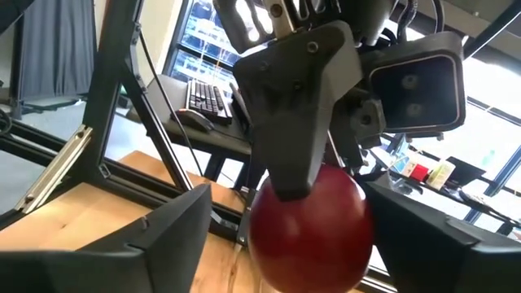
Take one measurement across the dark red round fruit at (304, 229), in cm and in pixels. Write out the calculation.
Real size: about 4.1 cm
Edge pixels: (250, 229), (372, 229)
Apparent size = 372 - 250 = 122 px
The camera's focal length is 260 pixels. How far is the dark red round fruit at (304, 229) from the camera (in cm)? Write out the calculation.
Depth = focal length * real size / apparent size = 260 * 4.1 / 122 = 8.7 cm
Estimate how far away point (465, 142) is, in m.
3.541
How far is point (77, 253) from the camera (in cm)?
4.0
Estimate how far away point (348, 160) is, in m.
0.171
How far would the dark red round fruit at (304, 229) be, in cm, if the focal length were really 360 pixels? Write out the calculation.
Depth = focal length * real size / apparent size = 360 * 4.1 / 122 = 12.1 cm
